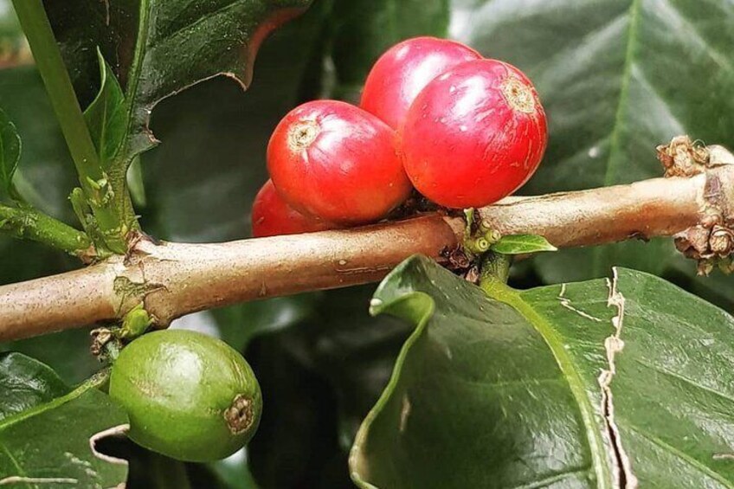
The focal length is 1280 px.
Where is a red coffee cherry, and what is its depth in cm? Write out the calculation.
Location: (474, 134)
Edges: (422, 193), (526, 77)
Size in the image = sqrt((526 - 422)^2 + (193 - 77)^2) = 156 px
Actual size: about 1.5 cm
Depth = focal length * actual size / size in the image = 1280 * 1.5 / 156 = 12.3 cm
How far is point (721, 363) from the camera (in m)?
0.124
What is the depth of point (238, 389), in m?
0.118
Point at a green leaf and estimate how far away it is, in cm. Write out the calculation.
Location: (106, 115)
Edges: (99, 50), (106, 167)
Size in the image = sqrt((106 - 99)^2 + (167 - 50)^2) = 117 px
Actual size: about 1.2 cm
Depth = focal length * actual size / size in the image = 1280 * 1.2 / 117 = 13.1 cm
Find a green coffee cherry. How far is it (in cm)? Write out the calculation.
Location: (186, 395)
Edges: (117, 361), (255, 428)
Size in the image = sqrt((255 - 117)^2 + (428 - 361)^2) = 153 px
Actual size: about 1.4 cm
Depth = focal length * actual size / size in the image = 1280 * 1.4 / 153 = 11.7 cm
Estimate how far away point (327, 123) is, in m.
0.128
